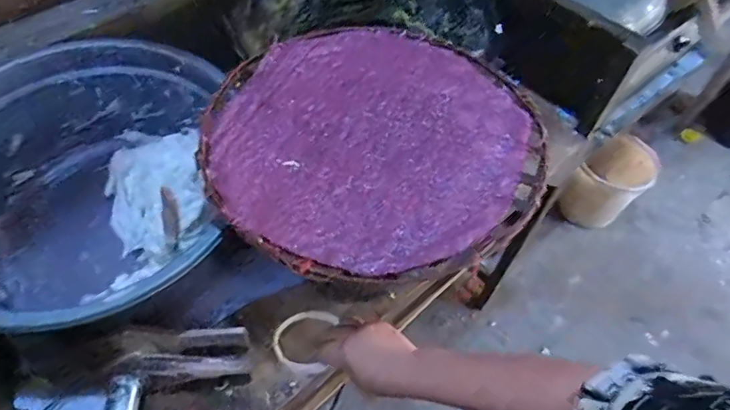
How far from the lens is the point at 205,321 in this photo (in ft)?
2.17

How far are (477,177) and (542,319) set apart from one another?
1076 millimetres

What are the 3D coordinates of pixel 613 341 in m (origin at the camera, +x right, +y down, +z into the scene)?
(0.704, 0.388, 1.452)

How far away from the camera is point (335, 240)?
1.612ft

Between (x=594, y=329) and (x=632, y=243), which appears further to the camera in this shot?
(x=632, y=243)

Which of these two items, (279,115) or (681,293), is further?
(681,293)

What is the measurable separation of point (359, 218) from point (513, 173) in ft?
0.58

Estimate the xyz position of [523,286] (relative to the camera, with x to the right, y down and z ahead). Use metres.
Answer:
(0.454, 0.234, 1.456)

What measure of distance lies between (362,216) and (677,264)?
4.668 feet

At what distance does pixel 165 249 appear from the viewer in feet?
2.02

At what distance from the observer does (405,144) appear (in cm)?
57.4

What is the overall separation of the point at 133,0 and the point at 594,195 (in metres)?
1.29

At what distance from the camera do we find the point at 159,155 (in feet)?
2.30

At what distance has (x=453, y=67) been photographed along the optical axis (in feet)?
2.09

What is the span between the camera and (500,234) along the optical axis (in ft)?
1.64

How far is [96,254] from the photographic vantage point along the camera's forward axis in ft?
2.31

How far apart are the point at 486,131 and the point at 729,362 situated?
133.8 cm

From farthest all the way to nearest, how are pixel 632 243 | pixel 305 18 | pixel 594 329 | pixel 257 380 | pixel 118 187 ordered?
pixel 632 243 > pixel 594 329 > pixel 305 18 > pixel 118 187 > pixel 257 380

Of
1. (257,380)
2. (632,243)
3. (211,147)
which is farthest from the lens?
(632,243)

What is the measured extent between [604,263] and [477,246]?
124.1 centimetres

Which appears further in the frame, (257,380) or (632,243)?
(632,243)

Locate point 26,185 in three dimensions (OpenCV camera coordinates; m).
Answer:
(-0.501, -0.030, 0.717)

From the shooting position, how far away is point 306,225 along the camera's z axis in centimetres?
49.8
